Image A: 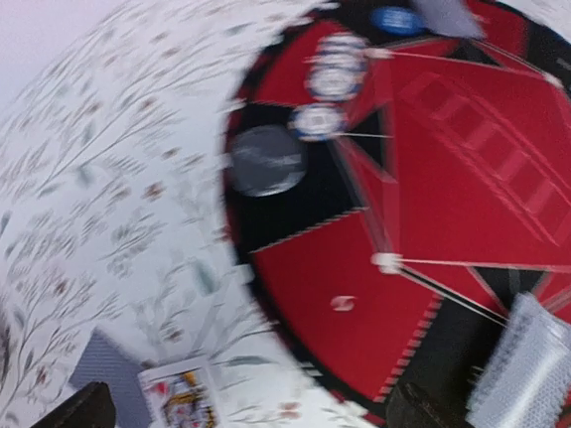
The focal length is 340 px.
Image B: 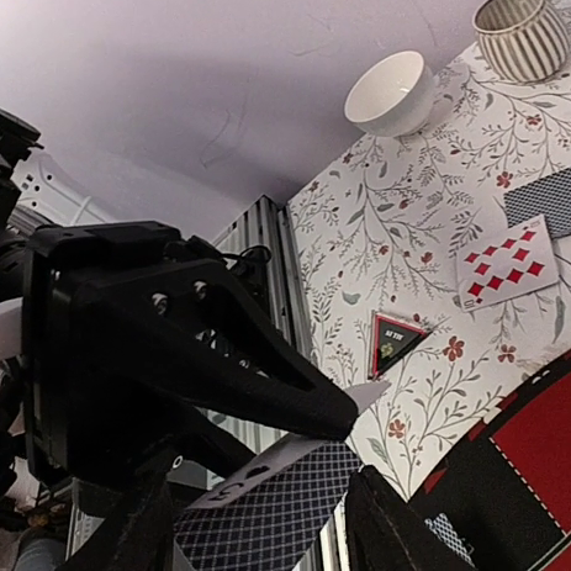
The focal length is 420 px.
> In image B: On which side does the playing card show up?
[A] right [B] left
[A]
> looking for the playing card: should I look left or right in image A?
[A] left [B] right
[A]
